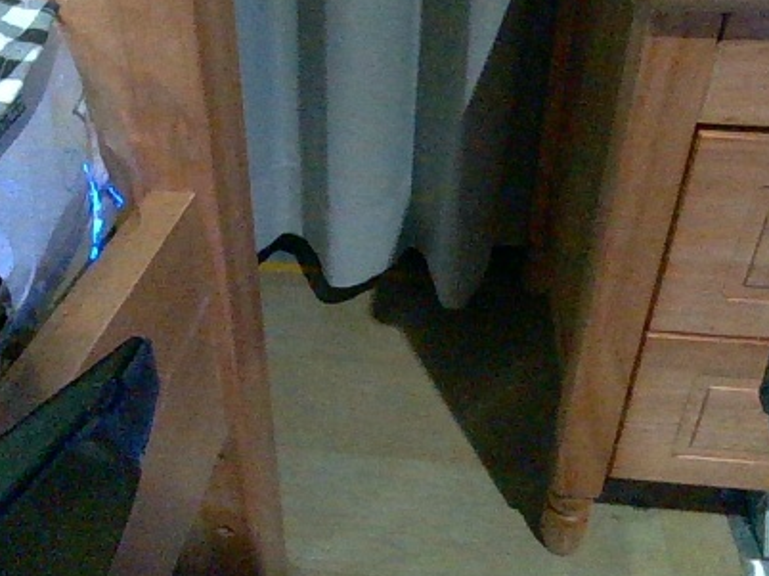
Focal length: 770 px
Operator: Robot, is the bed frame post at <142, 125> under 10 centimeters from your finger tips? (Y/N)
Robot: N.
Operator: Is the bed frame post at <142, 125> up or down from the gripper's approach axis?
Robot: Move down.
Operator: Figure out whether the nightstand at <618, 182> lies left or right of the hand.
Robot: Hmm, right.
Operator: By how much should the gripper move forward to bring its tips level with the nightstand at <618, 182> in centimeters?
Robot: Looks like 30 centimeters.
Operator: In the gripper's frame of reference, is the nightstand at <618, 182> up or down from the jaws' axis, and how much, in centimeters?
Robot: It's 13 centimeters down in the gripper's frame.
